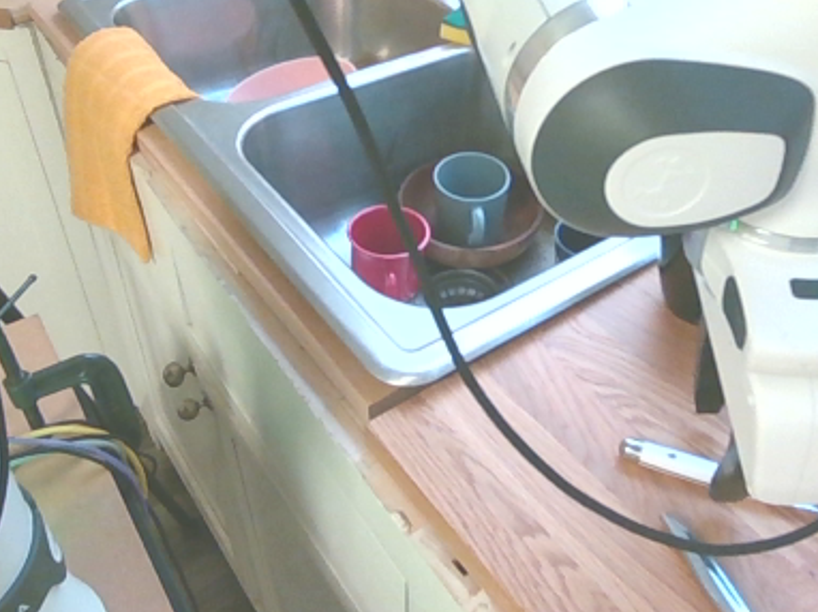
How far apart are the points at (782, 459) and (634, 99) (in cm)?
18.6
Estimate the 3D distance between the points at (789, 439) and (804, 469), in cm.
2.0
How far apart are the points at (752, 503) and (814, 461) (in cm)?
13.3
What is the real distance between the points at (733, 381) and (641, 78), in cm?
20.1
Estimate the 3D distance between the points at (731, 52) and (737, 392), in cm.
19.1
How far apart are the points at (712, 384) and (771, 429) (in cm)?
17.9
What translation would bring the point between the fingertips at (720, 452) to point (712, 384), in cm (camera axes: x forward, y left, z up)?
1.1, 0.2, 4.1
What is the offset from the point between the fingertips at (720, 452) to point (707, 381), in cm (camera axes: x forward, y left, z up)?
1.0, 0.5, 4.2
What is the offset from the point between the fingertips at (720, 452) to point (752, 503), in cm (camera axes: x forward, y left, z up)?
-4.2, -0.3, -1.7
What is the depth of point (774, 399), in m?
0.367
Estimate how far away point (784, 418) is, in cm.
36.7
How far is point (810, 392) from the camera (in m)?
0.366
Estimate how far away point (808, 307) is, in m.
0.364
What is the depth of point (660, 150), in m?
0.314
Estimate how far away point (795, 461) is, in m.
0.376
